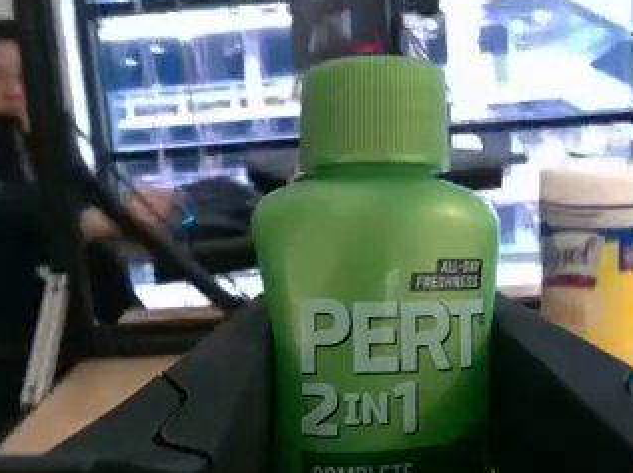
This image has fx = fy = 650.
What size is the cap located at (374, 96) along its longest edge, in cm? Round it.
about 2 cm
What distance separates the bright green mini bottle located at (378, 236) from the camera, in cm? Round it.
about 9 cm
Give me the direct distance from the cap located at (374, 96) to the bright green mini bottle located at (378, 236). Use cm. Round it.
about 2 cm
